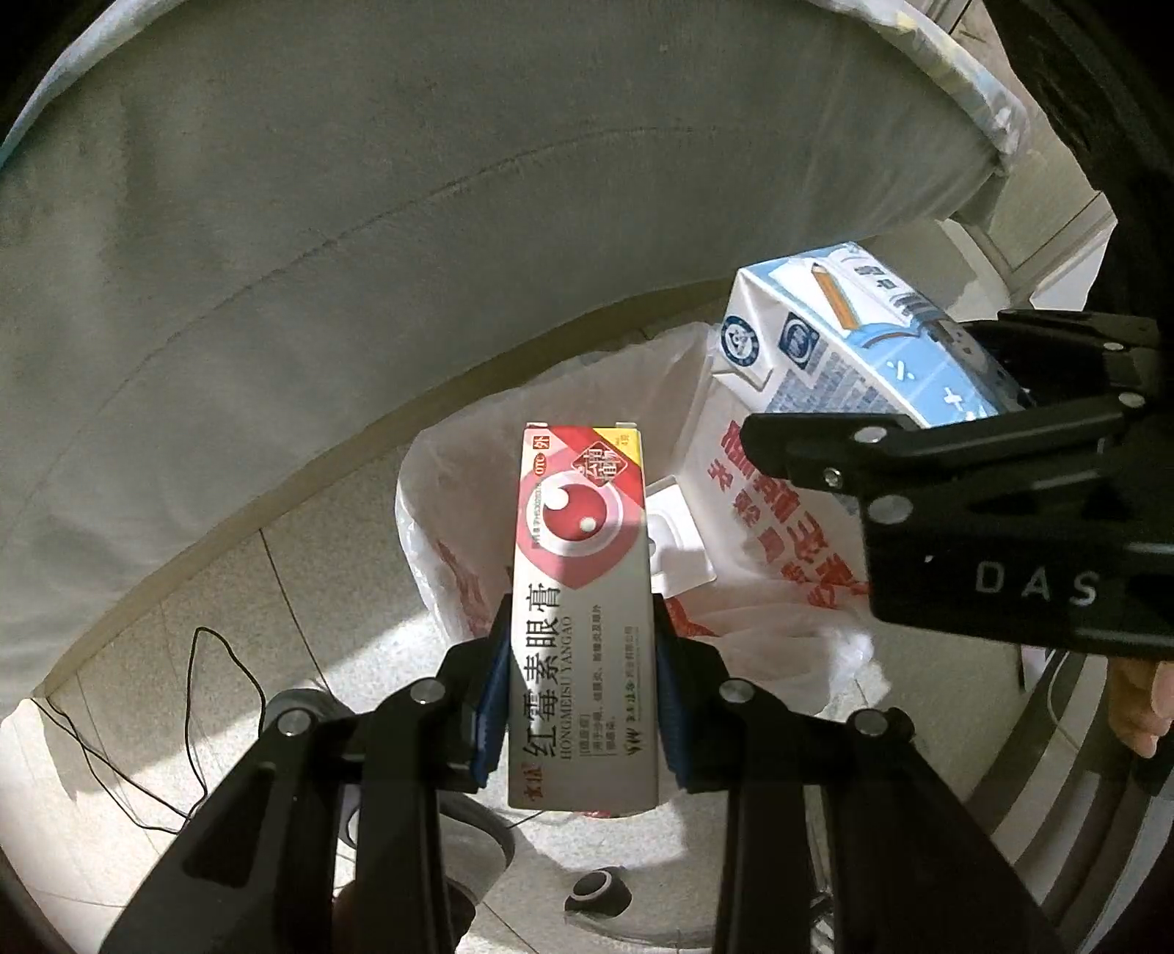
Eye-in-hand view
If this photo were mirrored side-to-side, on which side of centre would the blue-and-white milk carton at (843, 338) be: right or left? Left
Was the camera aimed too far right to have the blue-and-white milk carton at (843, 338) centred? No
